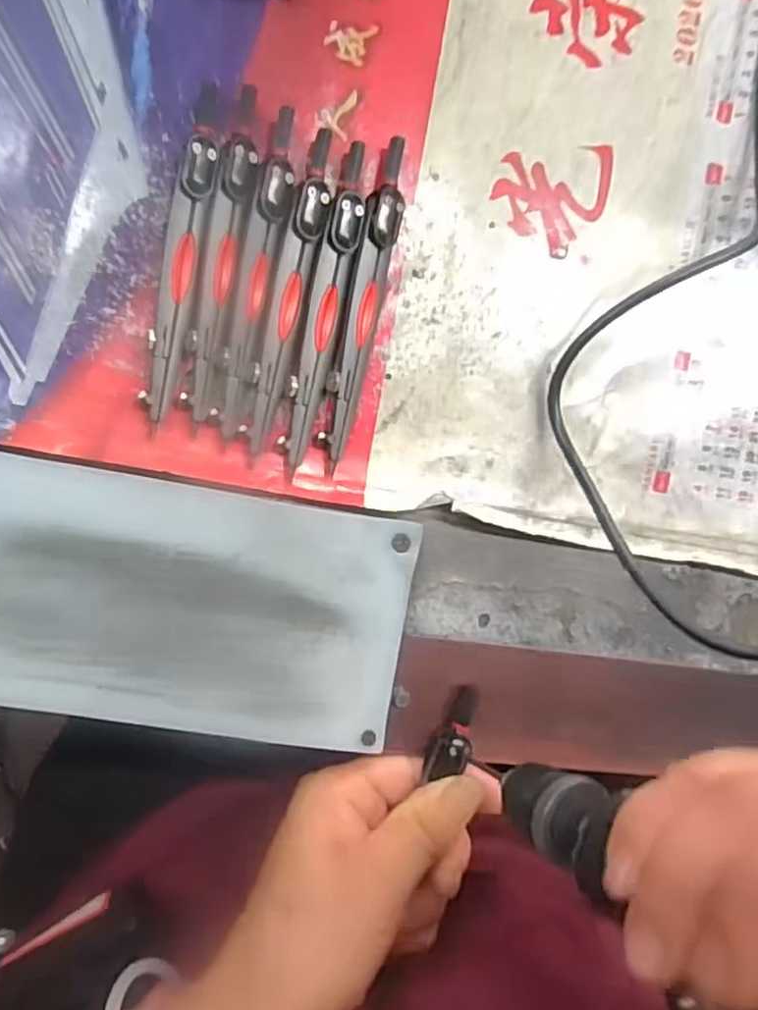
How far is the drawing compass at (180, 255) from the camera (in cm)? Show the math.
Opposite edges: (212, 84), (151, 423)
Physical span ≈ 13.1 cm
Span in the image = sqrt((212 - 151)^2 + (423 - 84)^2) = 344 px
Focal length ≈ 700 px
Distance from the camera = focal length * physical span / span in the image = 700 * 13.1 / 344 = 26.7 cm
